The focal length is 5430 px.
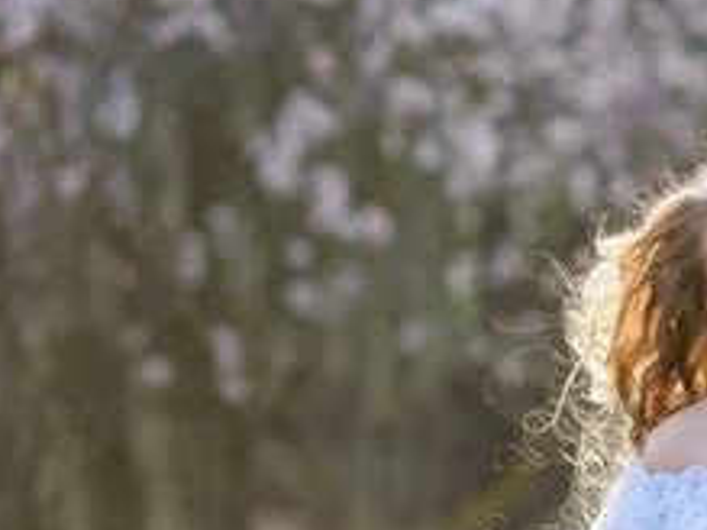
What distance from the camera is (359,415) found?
1725cm

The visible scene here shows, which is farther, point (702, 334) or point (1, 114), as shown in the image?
point (1, 114)

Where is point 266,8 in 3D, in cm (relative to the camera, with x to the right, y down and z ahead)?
(-25, -74, 1561)

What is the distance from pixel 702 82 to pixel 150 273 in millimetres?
1792

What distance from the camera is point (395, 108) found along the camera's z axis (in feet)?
51.3

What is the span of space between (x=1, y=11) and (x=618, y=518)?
7297 millimetres

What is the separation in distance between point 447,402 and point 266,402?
1.79 metres

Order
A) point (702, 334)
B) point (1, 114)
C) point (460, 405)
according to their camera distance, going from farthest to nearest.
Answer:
point (460, 405)
point (1, 114)
point (702, 334)

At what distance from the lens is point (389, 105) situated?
52.0 feet

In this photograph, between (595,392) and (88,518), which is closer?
(595,392)

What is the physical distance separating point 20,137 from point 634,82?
1.89 metres

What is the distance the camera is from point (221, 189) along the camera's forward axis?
16850 millimetres

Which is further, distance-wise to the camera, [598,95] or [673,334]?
[598,95]

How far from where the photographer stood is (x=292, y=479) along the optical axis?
19.6 meters

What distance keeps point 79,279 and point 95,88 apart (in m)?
1.32

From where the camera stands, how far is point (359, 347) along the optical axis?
17056 millimetres

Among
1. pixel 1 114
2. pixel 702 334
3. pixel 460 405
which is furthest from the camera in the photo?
pixel 460 405

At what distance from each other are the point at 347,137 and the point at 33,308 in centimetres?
172

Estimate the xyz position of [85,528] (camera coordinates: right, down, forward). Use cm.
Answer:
(-85, 84, 1724)

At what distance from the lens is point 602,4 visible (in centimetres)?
1578

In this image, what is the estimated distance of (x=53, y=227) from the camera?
54.8 ft

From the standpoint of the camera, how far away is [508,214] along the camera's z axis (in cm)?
1755

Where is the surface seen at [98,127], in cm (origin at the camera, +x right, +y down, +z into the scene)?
(-74, -40, 1583)
